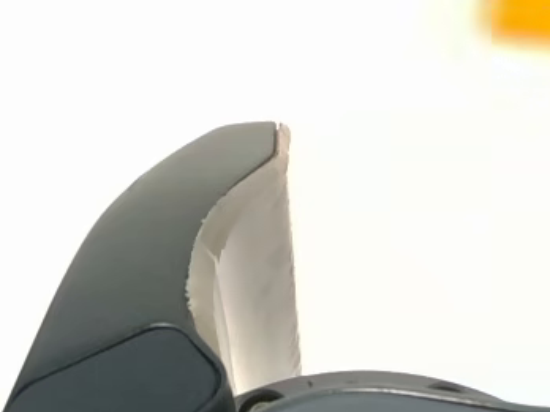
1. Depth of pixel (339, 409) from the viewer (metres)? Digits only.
0.061
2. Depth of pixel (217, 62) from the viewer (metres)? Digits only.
0.216
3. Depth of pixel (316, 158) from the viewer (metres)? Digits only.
0.223
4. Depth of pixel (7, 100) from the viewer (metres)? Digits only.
0.239
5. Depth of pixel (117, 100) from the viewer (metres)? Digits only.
0.229
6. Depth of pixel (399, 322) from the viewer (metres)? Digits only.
0.244
